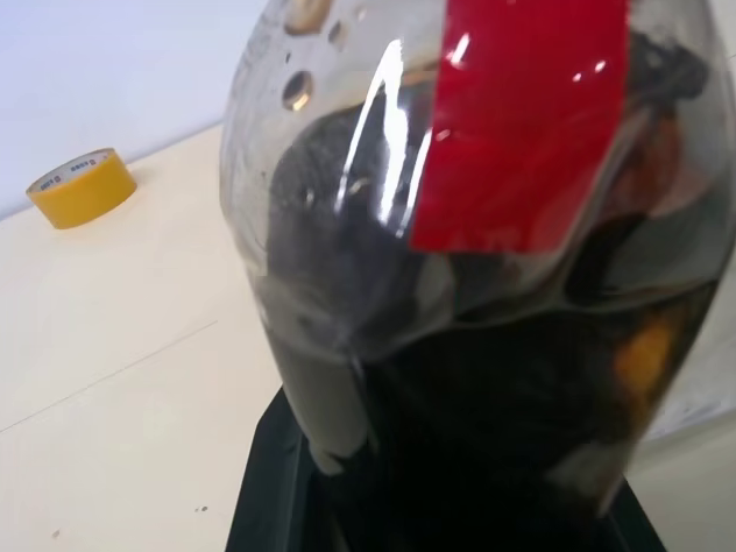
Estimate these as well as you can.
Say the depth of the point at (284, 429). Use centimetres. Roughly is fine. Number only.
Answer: 7
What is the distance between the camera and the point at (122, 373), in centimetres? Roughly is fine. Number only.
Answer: 23
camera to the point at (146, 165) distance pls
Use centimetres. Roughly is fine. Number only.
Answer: 51
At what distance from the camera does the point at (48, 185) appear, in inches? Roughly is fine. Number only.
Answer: 18
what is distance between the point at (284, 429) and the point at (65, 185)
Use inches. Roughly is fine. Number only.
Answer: 17
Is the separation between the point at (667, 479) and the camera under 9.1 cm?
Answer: nope
